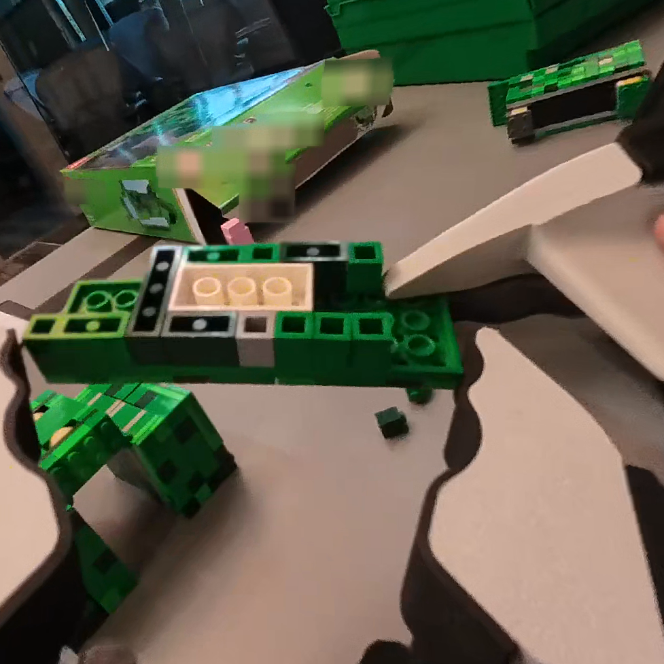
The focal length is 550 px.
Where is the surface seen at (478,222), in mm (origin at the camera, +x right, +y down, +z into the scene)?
(30, -24, 132)

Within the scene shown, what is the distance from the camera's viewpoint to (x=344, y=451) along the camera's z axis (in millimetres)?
236

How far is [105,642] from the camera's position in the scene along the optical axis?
0.618 feet

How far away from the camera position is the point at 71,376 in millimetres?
122

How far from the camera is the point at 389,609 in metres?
0.176

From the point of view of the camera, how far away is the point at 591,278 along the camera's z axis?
121 mm

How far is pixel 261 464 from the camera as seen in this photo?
0.243 m

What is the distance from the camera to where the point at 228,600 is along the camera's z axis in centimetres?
19.1

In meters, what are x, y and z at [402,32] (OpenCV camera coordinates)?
(0.064, -0.318, 0.624)

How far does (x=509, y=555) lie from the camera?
74 mm

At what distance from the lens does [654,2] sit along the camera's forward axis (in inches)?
23.37

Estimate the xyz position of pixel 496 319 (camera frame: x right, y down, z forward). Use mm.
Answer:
(40, -3, 150)
